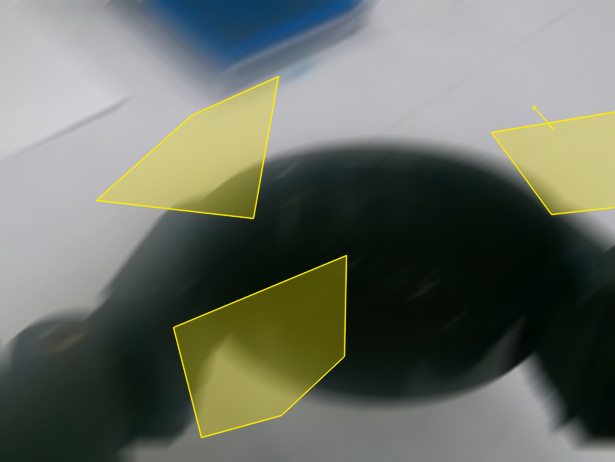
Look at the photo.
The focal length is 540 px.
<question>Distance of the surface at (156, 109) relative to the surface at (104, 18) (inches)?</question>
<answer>2.3 in</answer>
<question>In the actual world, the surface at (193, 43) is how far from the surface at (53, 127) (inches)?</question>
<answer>2.4 in</answer>
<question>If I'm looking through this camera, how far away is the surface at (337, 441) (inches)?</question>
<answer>5.6 in</answer>
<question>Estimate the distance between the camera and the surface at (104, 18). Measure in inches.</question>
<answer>8.8 in</answer>
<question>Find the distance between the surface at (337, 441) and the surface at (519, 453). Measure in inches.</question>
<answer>2.1 in</answer>
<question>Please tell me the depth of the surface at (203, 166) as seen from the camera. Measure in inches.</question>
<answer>7.4 in</answer>
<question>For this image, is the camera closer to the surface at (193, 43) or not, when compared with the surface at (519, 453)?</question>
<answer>no</answer>
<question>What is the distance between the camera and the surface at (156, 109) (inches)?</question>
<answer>7.8 in</answer>
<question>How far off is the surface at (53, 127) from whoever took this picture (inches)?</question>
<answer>7.3 in</answer>
